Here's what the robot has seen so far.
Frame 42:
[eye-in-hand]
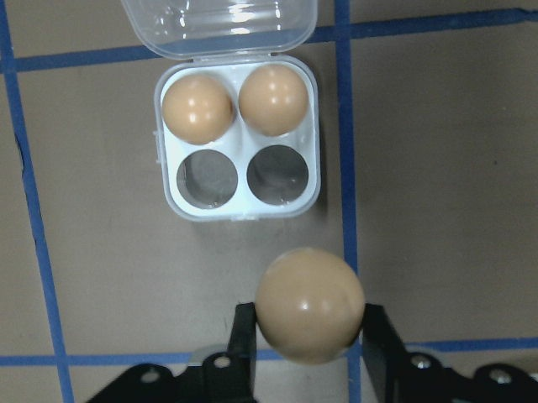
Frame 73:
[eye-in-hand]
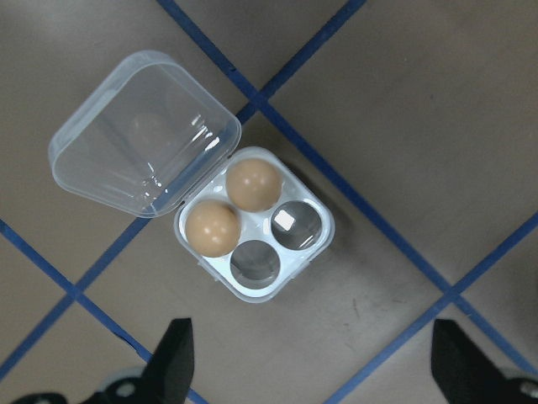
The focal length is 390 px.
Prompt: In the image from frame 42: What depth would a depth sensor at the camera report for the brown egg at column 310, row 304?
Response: That's 5.4 inches.

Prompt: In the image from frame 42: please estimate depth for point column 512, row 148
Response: Roughly 10.6 inches.

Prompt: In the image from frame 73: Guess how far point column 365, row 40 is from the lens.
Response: Estimated at 12.2 inches.

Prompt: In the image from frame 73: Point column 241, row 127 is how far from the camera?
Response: Point column 241, row 127 sits about 12.7 inches away.

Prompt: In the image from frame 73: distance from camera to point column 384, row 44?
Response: The camera is 12.2 inches from point column 384, row 44.

